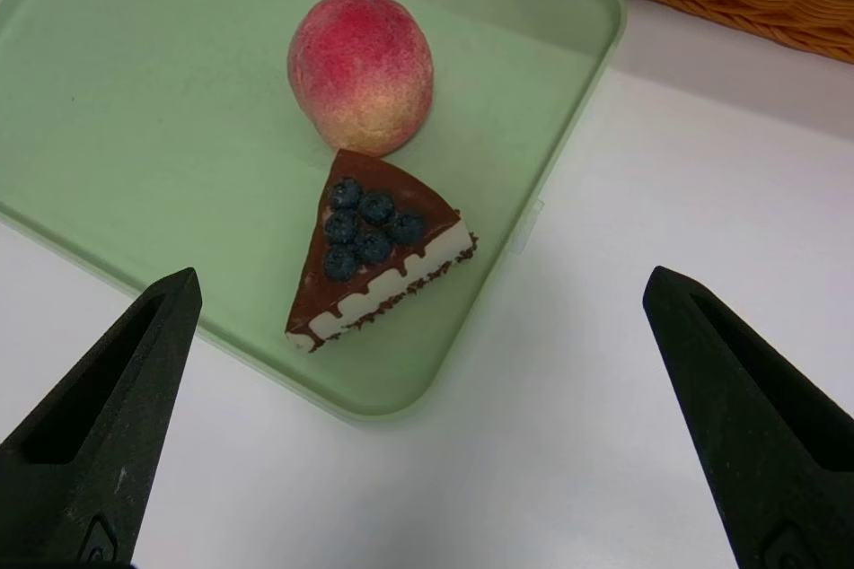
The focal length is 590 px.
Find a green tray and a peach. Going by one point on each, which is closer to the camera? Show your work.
Green tray: at (111, 125), depth: about 35.5 cm
Peach: at (359, 64), depth: about 25.5 cm
Compare the depths: 25.5 < 35.5
Closer: peach
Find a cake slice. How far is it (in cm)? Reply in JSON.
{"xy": [391, 237], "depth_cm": 25.2}
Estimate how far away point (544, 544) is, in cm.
25.3
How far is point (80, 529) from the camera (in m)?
0.070
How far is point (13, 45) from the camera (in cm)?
38.9
